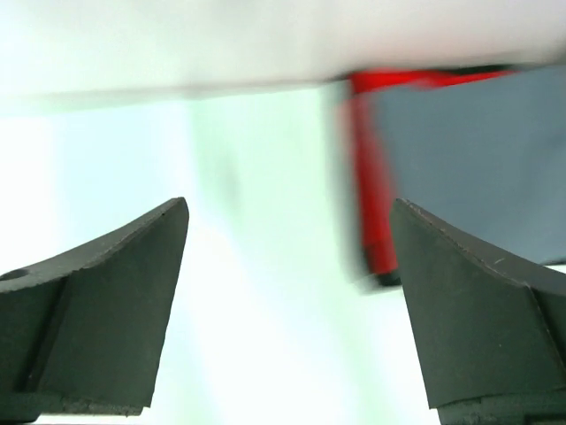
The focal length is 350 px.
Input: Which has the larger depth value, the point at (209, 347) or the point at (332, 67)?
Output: the point at (209, 347)
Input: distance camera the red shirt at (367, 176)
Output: 16.2 inches
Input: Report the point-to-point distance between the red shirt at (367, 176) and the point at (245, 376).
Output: 10.2 inches
